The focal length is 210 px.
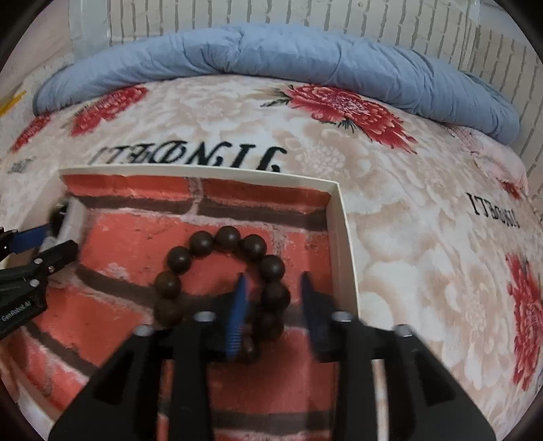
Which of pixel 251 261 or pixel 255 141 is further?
pixel 255 141

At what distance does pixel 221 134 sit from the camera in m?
0.24

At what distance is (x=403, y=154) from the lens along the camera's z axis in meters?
0.26

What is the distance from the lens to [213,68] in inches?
15.95

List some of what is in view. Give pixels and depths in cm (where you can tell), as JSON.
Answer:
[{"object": "floral bedspread", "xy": [424, 254], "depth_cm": 15.7}, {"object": "bead bracelet", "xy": [224, 282]}]

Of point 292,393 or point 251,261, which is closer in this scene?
point 292,393

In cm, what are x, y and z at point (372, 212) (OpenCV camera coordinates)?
(9.5, -1.0, 18.4)

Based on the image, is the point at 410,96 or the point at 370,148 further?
the point at 410,96

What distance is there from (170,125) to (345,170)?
24.9cm

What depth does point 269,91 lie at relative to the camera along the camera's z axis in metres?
0.36

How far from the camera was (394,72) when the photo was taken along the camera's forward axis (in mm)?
357

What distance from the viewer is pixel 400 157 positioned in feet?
0.83

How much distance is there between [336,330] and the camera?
0.233 feet

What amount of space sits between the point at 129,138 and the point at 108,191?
0.387 ft

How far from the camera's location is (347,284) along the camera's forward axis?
0.403ft

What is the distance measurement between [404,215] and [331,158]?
104 millimetres

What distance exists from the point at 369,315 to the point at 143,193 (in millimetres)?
221

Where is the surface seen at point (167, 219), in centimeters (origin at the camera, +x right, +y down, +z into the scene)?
(-9.0, -0.2, 16.3)
